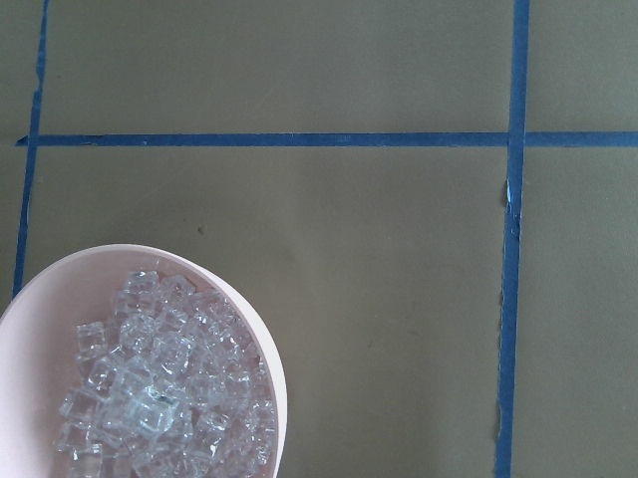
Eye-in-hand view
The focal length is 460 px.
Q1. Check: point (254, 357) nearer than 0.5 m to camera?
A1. Yes.

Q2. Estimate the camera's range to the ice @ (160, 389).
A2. Approximately 0.310 m.

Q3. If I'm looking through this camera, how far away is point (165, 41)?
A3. Point (165, 41) sits about 0.391 m away.

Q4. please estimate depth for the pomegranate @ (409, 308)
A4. I don't see the pomegranate anywhere in the frame.

